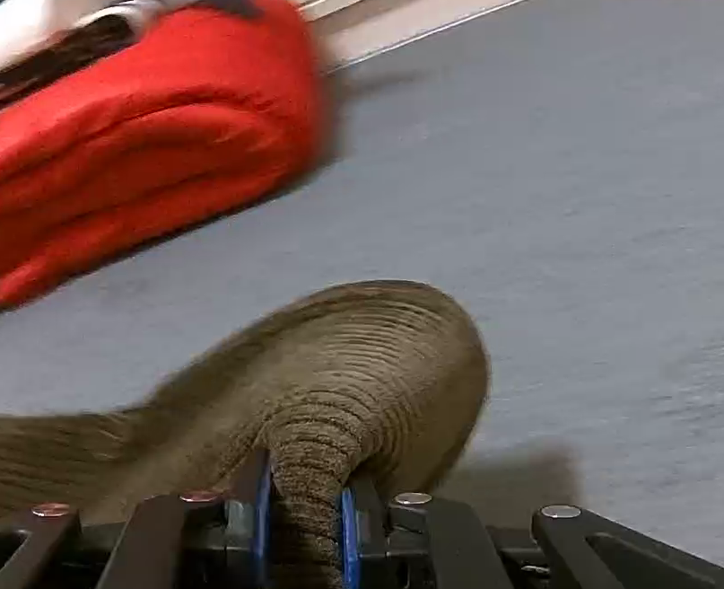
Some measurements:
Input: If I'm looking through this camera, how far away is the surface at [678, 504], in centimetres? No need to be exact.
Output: Approximately 28 cm.
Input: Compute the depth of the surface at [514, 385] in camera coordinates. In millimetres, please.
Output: The surface at [514, 385] sits about 393 mm away.
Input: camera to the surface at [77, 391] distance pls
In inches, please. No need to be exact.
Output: It's roughly 25 in from the lens.
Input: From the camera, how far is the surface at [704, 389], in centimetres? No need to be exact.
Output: Somewhere near 32 cm.
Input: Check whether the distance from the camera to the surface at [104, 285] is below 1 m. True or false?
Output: true
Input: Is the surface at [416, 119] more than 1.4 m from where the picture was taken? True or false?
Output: false
